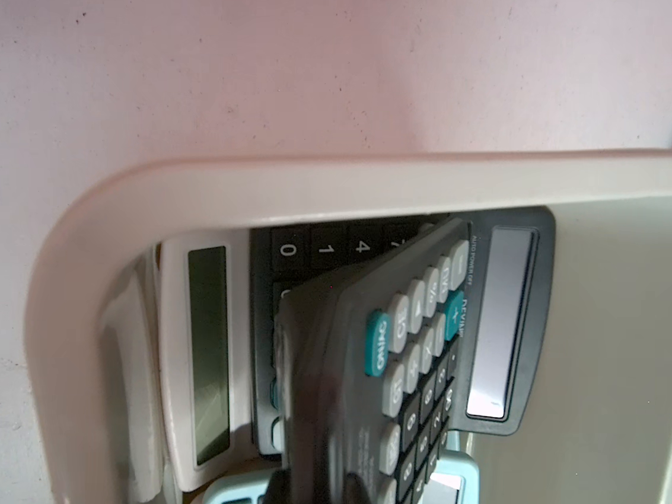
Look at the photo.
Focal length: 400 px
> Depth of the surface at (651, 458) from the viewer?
16.8 cm
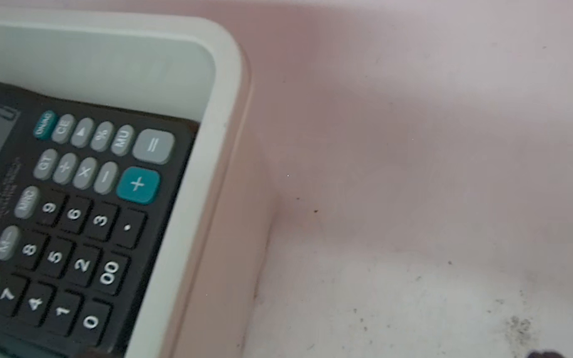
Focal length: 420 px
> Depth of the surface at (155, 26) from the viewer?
19.8 cm
